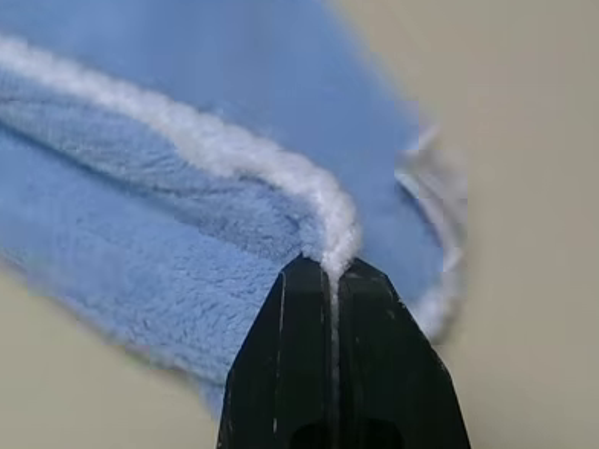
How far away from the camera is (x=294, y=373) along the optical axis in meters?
0.09

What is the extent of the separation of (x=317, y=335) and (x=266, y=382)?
13mm

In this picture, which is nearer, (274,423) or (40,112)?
(274,423)

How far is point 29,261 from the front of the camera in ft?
0.49

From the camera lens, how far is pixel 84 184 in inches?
6.19

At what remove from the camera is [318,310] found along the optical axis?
0.341 ft

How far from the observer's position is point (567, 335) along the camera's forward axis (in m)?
0.19

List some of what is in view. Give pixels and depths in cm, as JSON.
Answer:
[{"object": "white edging", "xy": [240, 164], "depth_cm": 15.1}]

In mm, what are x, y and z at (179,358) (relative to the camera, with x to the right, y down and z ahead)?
(-29, 32, 143)

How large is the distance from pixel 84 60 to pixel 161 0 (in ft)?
0.11

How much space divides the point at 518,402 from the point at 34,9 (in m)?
0.18

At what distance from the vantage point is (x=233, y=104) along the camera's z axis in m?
0.18

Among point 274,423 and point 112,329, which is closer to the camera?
point 274,423

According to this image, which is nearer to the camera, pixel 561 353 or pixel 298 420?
pixel 298 420

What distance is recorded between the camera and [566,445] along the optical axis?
0.555 feet

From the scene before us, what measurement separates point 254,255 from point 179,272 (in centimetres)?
1.9

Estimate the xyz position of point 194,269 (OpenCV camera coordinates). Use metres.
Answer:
(-0.026, 0.011, 0.149)

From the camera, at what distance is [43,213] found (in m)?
0.15
